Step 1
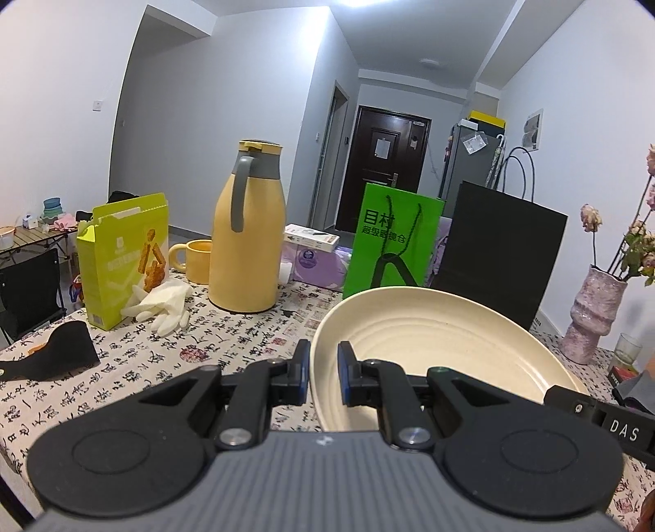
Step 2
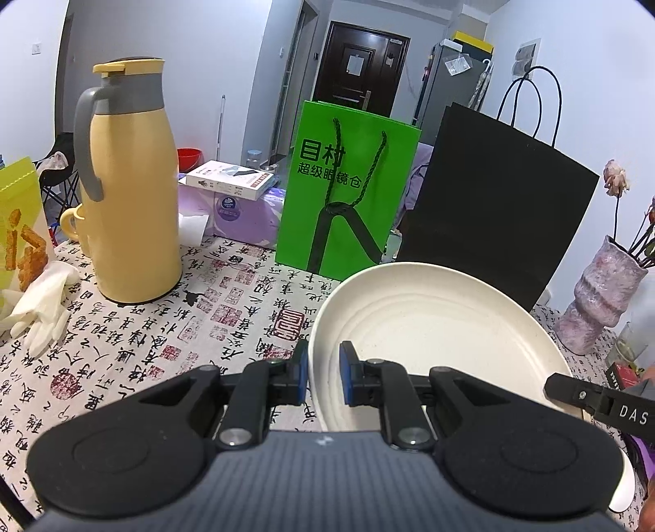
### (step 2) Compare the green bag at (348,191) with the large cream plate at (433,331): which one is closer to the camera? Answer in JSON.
{"result": "large cream plate"}

